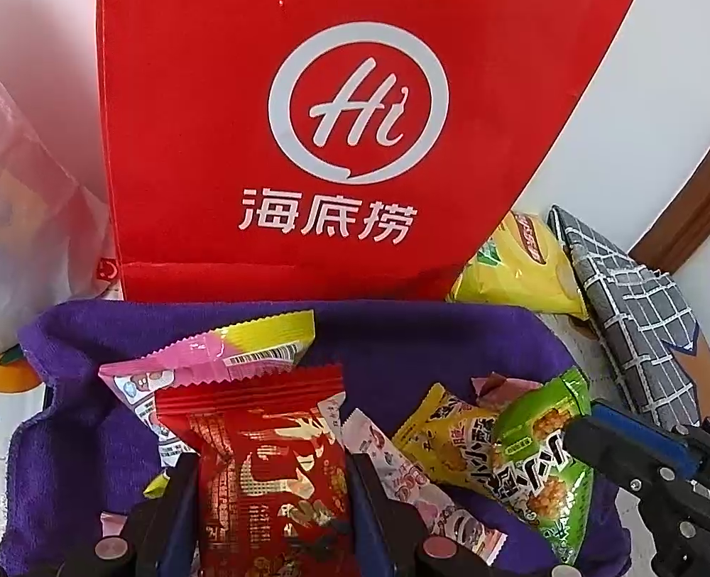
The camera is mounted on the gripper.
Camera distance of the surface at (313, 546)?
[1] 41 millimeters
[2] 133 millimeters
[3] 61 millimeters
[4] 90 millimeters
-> 4
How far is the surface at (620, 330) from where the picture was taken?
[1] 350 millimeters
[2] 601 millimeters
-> 1
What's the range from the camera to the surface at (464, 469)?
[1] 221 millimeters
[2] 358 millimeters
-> 1
